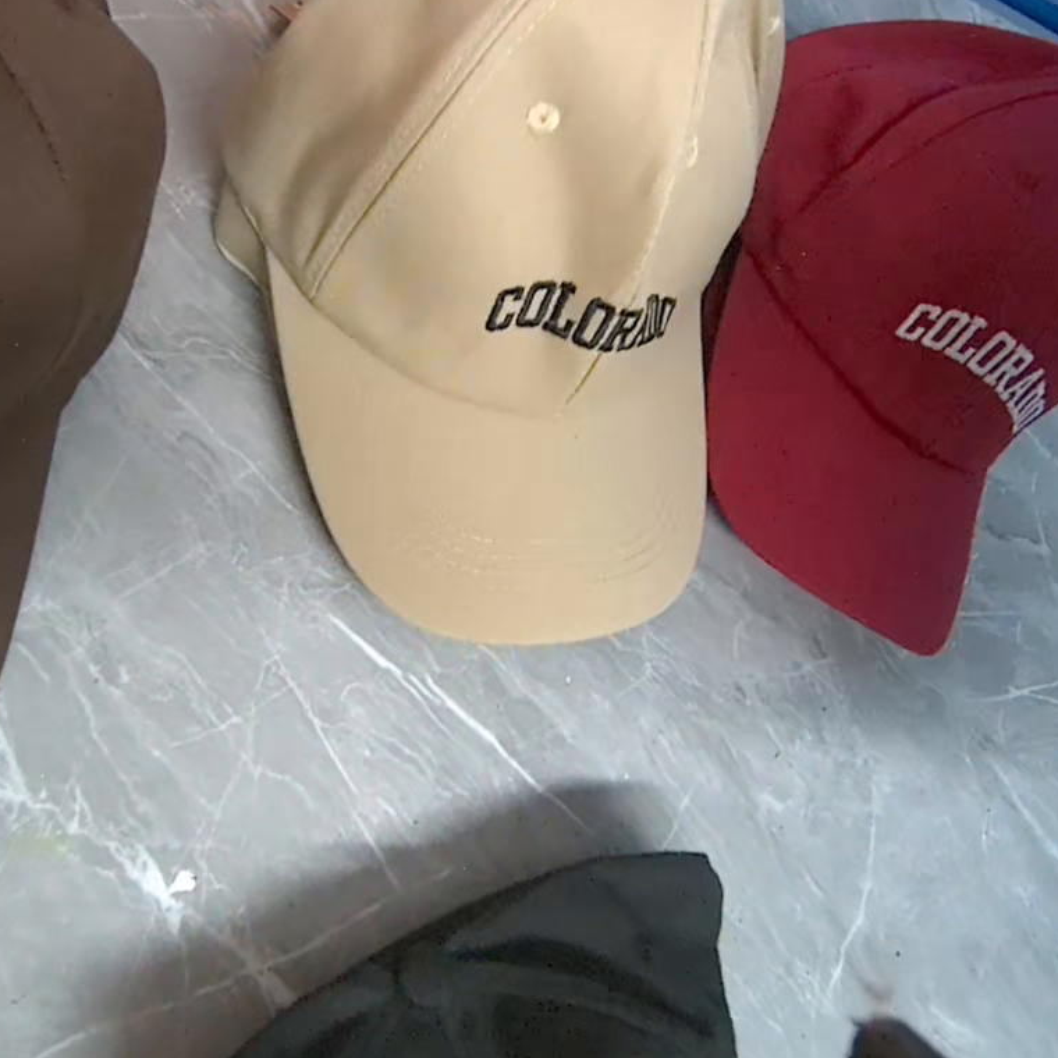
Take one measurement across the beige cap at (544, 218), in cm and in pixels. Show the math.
True size ~ 17.1 cm
Edge pixels: (226, 163), (722, 249)
Size in pixels = sqrt((722 - 226)**2 + (249 - 163)**2) = 503 px
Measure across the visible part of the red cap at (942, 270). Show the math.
True size ~ 23.2 cm
Edge pixels: (854, 617), (1003, 33)
Size in pixels = sqrt((1003 - 854)**2 + (617 - 33)**2) = 603 px
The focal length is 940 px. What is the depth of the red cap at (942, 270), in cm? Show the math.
Distance = focal length * true size / size in pixels = 940 * 23.2 / 603 = 36.2 cm
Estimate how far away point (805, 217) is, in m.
0.386
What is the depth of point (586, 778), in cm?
34.8
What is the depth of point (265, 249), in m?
0.320
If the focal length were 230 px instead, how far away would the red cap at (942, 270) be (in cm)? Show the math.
Distance = focal length * true size / size in pixels = 230 * 23.2 / 603 = 8.8 cm
